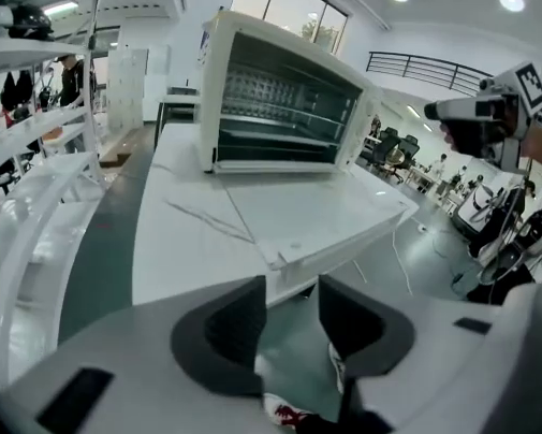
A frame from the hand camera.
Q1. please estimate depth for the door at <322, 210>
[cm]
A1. 28.1 cm.

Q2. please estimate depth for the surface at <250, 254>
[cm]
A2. 19.2 cm.

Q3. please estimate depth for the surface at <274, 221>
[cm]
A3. 23.7 cm.

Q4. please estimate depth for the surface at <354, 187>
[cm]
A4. 39.2 cm.

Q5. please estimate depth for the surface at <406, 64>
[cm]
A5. 247.8 cm.

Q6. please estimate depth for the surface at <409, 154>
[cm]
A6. 271.9 cm.

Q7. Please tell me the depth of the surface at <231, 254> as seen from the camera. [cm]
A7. 18.7 cm.

